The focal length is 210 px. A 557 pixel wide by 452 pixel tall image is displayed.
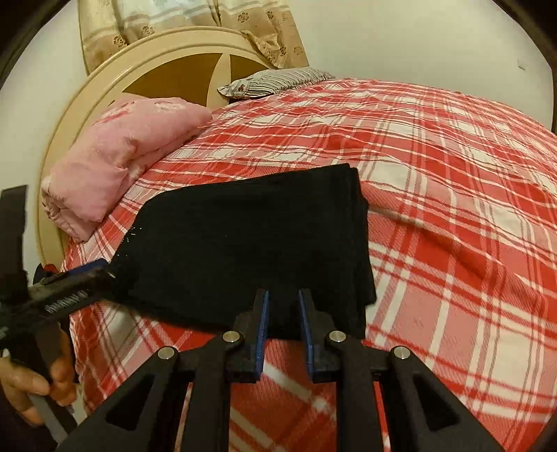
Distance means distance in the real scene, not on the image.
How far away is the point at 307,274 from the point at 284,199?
0.218 feet

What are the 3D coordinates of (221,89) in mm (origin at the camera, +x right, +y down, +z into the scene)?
(-315, -800, 902)

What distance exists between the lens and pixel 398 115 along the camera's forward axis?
36.4 centimetres

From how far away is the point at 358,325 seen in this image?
0.12 metres

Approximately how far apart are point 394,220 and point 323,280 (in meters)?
0.10

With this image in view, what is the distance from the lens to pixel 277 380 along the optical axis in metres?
0.12

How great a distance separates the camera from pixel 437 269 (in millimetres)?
137

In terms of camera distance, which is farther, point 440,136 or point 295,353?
point 440,136

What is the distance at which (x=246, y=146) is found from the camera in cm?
39.7

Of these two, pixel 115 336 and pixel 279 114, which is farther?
pixel 279 114

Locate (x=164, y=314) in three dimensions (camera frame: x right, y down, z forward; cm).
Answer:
(-9.7, 6.2, 15.2)

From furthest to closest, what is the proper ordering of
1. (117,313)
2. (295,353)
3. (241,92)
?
(241,92), (117,313), (295,353)

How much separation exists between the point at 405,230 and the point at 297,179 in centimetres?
10.8

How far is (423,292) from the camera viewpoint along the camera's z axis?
0.13m

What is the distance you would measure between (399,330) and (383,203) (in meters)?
0.13

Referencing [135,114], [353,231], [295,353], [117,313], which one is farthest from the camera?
[135,114]

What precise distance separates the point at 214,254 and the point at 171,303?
0.181 feet

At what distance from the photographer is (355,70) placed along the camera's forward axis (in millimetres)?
1238

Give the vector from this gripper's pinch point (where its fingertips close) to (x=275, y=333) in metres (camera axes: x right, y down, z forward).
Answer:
(-0.005, 0.026, 0.003)

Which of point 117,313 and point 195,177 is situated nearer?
point 117,313

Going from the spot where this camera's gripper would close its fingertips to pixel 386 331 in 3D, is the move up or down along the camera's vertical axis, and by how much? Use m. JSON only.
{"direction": "down", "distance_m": 0.024}

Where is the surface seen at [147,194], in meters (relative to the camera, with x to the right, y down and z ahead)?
(-0.275, -0.093, 0.374)

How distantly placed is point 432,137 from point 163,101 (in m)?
0.72

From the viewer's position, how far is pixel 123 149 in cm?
38.1

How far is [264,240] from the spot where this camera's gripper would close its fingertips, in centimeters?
5.1

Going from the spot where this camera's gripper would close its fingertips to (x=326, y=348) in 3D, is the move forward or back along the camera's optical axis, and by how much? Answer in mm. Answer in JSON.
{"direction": "back", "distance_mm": 57}

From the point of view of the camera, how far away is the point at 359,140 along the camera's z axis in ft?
0.99
